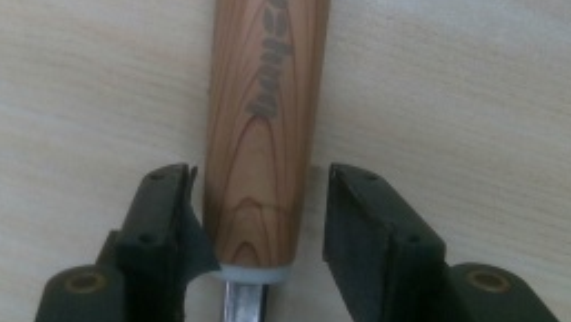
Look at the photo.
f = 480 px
What is the depth value of point (554,161) (centimeters)? Answer: 13.1
Tell which is farther away: point (252,109) or point (194,94). Answer: point (194,94)
Which one is closer up, point (5,278) or point (374,187)? Answer: point (374,187)
For this image, determine the depth of point (154,3). Use centimeters. Answer: 11.4
Guess how far point (416,83) is from the lens. Use centimeters. Answer: 12.3
